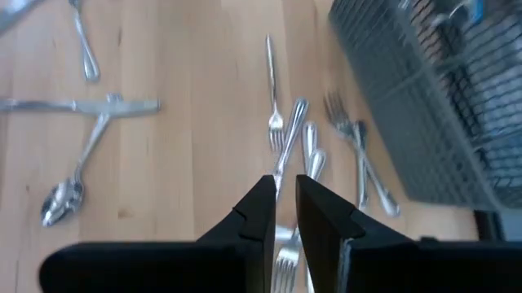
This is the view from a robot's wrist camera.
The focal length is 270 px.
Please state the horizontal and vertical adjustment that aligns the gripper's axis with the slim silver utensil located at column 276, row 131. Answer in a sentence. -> The gripper should go 1.0 cm to the right and 5.5 cm down.
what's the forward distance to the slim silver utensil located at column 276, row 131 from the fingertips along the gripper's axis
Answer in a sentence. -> Depth-wise, along the approach, the slim silver utensil located at column 276, row 131 lies in front of the fingers by 25.1 cm.
